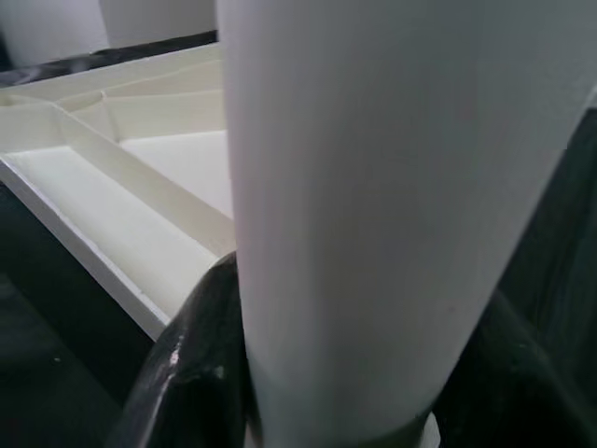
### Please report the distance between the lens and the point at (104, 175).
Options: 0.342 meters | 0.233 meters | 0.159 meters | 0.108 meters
0.233 meters

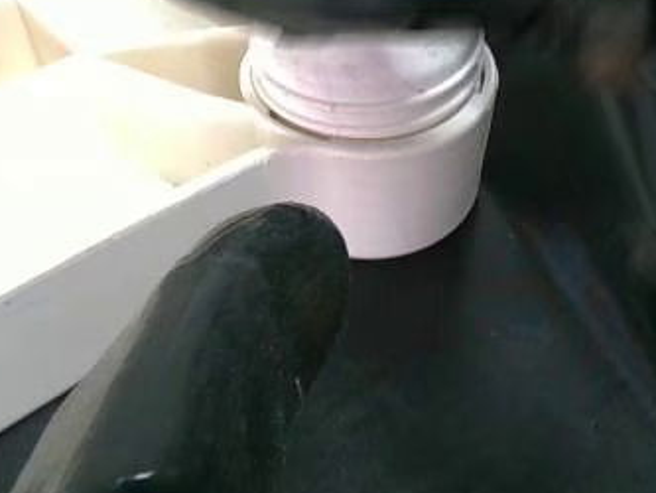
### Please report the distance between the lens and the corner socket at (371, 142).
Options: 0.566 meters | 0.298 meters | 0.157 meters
0.157 meters

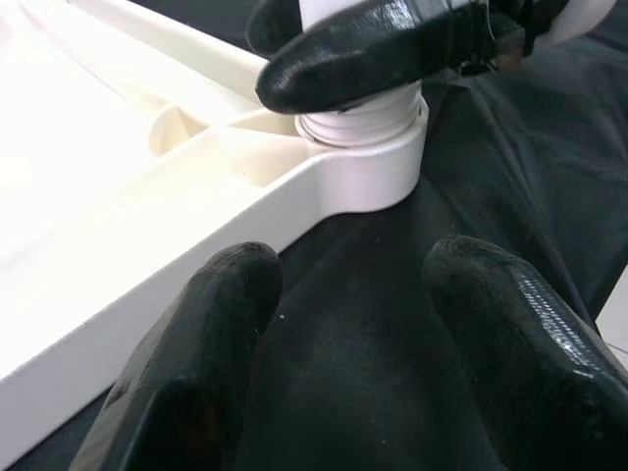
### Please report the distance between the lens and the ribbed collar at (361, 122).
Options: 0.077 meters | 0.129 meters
0.129 meters

